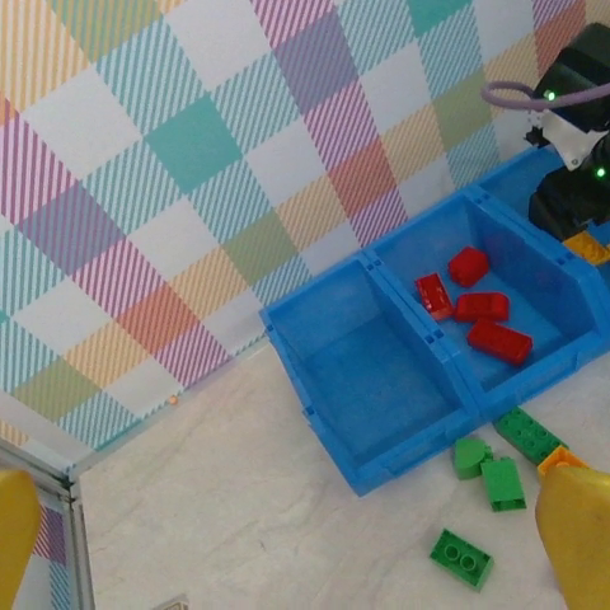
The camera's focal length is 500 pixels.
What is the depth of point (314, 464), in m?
0.601
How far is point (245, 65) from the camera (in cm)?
56.0
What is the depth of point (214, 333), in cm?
75.7
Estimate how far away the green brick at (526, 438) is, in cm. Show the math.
Physical size ~ 3.4 cm
Edge pixels: (518, 449), (539, 424)
Size in pixels = sqrt((539 - 518)**2 + (449 - 424)**2) = 33 px
Distance = focal length * physical size / size in pixels = 500 * 3.4 / 33 = 51.5 cm
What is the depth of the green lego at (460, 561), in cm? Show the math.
Physical size ~ 3.1 cm
Edge pixels: (453, 574), (471, 545)
Size in pixels = sqrt((471 - 453)**2 + (574 - 545)**2) = 34 px
Distance = focal length * physical size / size in pixels = 500 * 3.1 / 34 = 45.6 cm
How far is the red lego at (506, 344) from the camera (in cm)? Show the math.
Physical size ~ 6.8 cm
Edge pixels: (471, 329), (529, 354)
Size in pixels = sqrt((529 - 471)**2 + (354 - 329)**2) = 63 px
Distance = focal length * physical size / size in pixels = 500 * 6.8 / 63 = 54.0 cm
